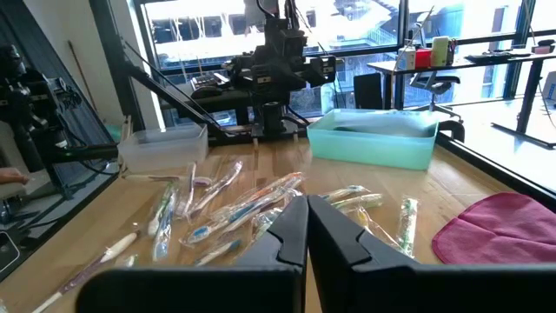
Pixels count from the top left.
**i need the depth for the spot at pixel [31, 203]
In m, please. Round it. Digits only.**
2.3

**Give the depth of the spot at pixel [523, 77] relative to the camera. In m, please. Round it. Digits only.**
3.7

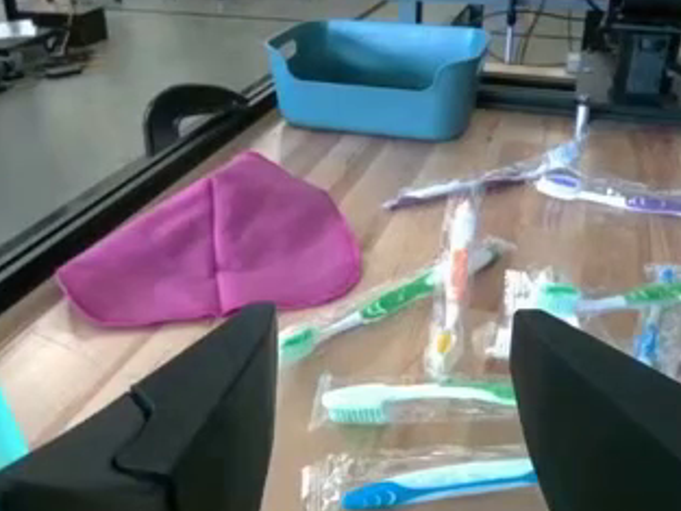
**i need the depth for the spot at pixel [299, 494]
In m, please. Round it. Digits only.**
0.3

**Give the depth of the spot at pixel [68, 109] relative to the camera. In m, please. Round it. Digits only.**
3.5

